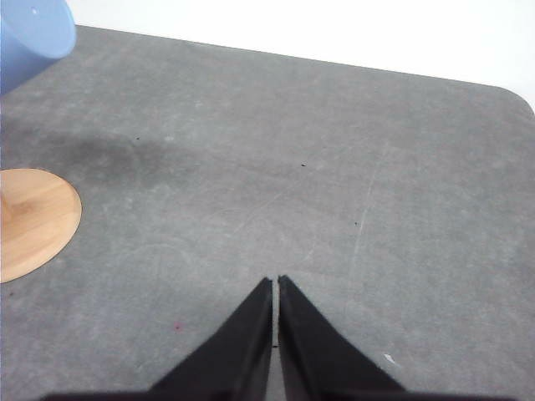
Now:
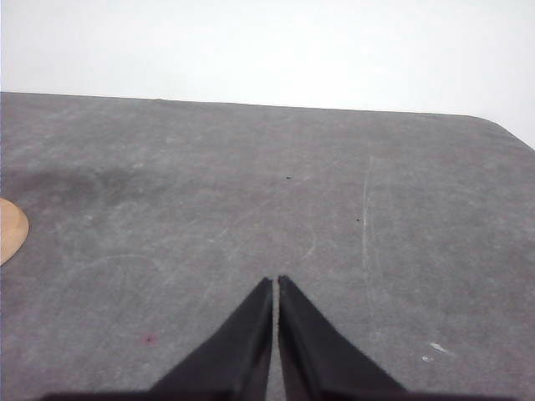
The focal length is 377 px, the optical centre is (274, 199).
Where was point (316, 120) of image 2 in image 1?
[342, 85]
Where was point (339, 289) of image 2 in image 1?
[325, 296]
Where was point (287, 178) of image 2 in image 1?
[302, 165]
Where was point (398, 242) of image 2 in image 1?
[384, 252]
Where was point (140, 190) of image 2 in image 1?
[171, 171]
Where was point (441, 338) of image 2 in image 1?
[394, 351]
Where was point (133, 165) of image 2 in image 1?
[165, 138]
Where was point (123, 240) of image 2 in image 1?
[158, 228]
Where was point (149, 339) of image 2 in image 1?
[177, 327]
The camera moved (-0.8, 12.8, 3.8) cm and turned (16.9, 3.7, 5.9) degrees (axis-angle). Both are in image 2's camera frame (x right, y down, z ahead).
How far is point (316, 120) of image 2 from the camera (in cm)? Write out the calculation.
Same point in image 1: (342, 85)
Lens distortion: small
Corrected for the turn = (342, 85) rotated by (-16.9, -3.7, -5.9) degrees = (309, 195)
Parallax in y = 195 - 120 = 75 px
Pixels from centre = 195 - 199 = -4 px
Depth = (focal length × move down - pixels from centre × move ahead) / parallax = (377 × 12.8 - (-4) × 3.8) / 75 = (4825.6 - (-15.2)) / 75 = 4840.8 / 75 = 64.5 cm
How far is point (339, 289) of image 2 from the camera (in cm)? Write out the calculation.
Same point in image 1: (325, 296)
Lens distortion: small
Corrected for the turn = (325, 296) rotated by (-16.9, -3.7, -5.9) degrees = (322, 421)
Parallax in y = 421 - 289 = 132 px
Pixels from centre = 421 - 199 = 222 px
Depth = (focal length × move down - pixels from centre × move ahead) / parallax = (377 × 12.8 - 222 × 3.8) / 132 = (4825.6 - 843.6) / 132 = 3982 / 132 = 30.2 cm
